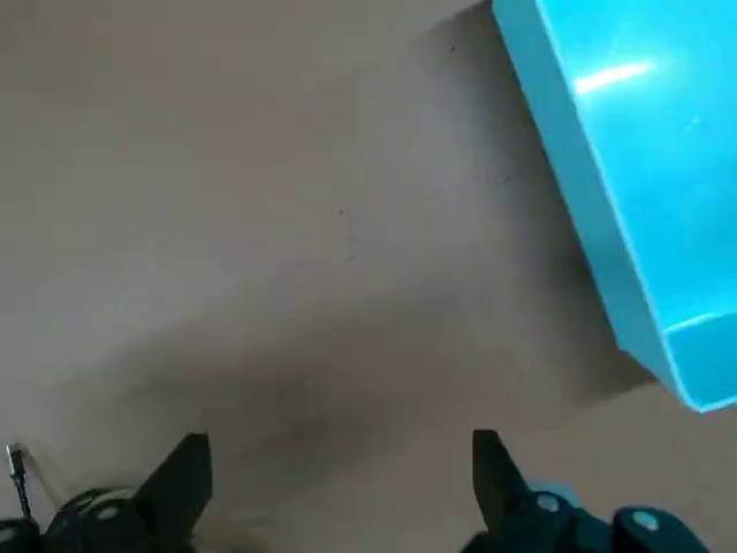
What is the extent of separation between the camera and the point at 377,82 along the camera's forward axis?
0.347 m

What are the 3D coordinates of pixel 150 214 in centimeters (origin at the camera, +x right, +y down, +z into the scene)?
(-18.4, -5.3, 37.2)

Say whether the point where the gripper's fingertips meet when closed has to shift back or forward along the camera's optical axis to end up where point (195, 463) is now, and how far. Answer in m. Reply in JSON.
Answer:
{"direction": "back", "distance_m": 0.029}

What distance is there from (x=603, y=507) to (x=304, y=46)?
441 millimetres

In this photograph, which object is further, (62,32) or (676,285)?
(62,32)

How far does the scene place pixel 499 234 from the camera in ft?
1.147

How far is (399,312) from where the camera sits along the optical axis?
0.362 m

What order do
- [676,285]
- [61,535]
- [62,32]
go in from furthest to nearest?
[62,32] > [676,285] > [61,535]

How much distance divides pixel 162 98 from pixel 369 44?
17.4 centimetres

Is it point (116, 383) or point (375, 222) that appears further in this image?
point (116, 383)

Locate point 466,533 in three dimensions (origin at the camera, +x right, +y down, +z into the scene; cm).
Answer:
(8.1, 21.5, 37.2)

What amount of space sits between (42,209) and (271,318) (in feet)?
0.718

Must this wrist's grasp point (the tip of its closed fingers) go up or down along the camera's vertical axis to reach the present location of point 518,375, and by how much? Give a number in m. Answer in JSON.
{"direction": "down", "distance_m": 0.023}

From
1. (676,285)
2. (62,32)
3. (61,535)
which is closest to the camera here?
(61,535)

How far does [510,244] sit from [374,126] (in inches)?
5.58

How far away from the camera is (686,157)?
0.334m

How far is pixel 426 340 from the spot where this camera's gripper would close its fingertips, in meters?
0.214

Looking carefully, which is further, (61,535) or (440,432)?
(440,432)

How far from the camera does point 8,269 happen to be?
384mm

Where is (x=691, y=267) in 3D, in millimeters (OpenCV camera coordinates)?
(247, -8, 340)

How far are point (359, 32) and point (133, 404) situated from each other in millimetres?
364

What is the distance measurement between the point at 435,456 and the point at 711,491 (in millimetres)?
216

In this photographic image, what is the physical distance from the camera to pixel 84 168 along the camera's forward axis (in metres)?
0.373

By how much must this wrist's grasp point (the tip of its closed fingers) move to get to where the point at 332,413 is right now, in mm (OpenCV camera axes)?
(-23, 58, 219)

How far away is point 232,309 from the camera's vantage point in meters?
0.374

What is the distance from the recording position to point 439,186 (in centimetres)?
35.1

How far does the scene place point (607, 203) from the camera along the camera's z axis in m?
0.260
